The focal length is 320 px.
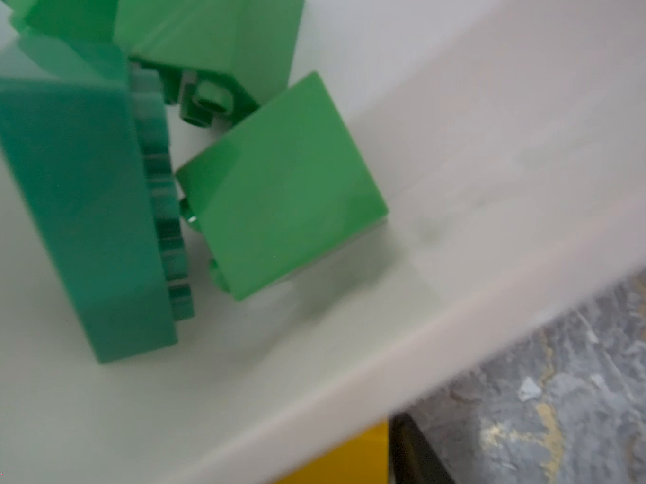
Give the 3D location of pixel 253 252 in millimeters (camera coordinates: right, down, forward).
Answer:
(-15, 2, 69)

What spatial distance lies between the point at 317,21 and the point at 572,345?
11.5 cm

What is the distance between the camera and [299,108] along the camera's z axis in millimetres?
66

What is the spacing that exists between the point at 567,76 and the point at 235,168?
0.289ft

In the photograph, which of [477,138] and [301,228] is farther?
[477,138]

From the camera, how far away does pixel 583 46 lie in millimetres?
82

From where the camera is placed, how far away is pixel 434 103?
0.091m

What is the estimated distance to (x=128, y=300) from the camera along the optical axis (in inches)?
2.88

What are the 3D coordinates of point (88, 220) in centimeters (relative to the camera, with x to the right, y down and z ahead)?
(-4.5, -0.4, 6.1)

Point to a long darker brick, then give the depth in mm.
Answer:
(82, 210), 60 mm

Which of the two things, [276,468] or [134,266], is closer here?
[276,468]

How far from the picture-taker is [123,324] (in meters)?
0.076

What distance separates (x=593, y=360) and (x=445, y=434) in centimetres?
4.5

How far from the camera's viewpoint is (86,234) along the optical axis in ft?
0.204

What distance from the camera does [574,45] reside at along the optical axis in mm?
83

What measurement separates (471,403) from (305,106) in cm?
8.9

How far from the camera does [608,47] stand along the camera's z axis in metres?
0.081

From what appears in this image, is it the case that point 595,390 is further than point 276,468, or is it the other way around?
point 595,390
